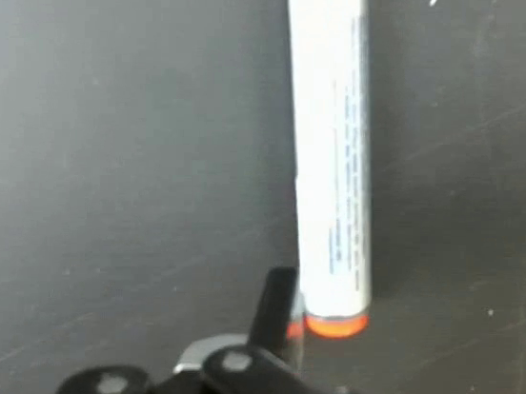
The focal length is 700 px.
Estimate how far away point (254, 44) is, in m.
0.170
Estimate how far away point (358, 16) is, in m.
0.160
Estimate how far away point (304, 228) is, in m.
0.178
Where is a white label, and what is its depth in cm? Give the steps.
Position in the image: (320, 157)
Edge pixels: (296, 150), (367, 147)
Size in the image = sqrt((367 - 296)**2 + (150 - 147)**2) = 71 px
True size ~ 1.7 cm
Depth = focal length * true size / size in the image = 700 * 1.7 / 71 = 16.8 cm
